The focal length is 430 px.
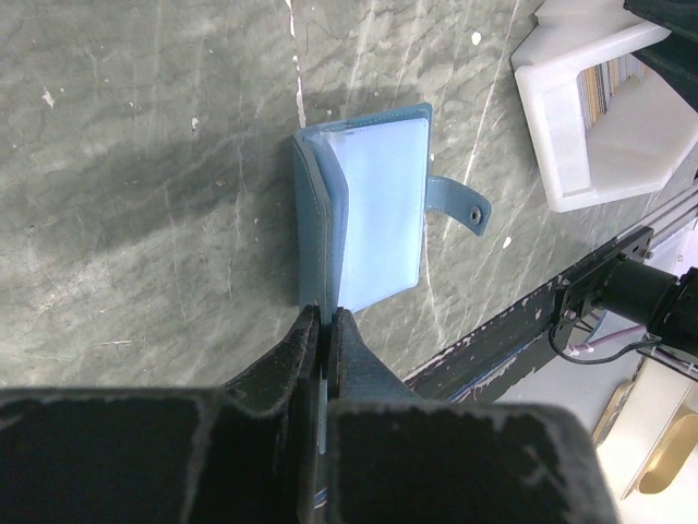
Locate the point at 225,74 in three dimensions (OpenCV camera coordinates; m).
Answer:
(-0.048, -0.074, 0.165)

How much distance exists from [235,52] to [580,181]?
9.28 inches

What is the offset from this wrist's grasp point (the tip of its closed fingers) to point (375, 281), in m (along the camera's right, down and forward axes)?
(0.013, -0.010, 0.078)

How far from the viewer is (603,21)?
0.708ft

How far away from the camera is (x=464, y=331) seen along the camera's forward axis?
353mm

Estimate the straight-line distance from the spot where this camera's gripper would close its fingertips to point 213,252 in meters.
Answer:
0.079

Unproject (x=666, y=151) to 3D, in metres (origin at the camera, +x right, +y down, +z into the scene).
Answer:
(0.210, -0.075, 0.278)

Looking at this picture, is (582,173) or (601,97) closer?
(582,173)

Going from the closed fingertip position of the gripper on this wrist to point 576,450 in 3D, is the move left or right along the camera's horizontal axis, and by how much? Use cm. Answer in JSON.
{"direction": "right", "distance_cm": 1.6}

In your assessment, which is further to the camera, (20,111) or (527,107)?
(527,107)

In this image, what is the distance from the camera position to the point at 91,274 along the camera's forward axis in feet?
0.539

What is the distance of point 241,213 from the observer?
0.631ft

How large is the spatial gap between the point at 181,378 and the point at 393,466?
0.201 m

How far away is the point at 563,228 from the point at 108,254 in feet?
1.220

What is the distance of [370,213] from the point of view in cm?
20.7

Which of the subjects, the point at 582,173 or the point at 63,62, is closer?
the point at 63,62

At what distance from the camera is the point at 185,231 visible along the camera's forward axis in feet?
0.591

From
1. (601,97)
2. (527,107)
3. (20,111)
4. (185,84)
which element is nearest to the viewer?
(20,111)

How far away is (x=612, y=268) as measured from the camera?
0.466 metres

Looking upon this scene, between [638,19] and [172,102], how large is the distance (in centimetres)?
22.1

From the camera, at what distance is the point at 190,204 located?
0.581ft

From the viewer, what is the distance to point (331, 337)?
11.4 centimetres

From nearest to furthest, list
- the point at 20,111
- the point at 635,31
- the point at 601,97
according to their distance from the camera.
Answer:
the point at 20,111
the point at 635,31
the point at 601,97

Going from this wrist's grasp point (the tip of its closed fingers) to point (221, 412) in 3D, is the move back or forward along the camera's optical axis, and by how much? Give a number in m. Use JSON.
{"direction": "back", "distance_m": 0.111}

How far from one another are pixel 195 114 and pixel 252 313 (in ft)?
0.325

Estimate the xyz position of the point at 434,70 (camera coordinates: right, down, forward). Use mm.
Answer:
(46, -104, 228)
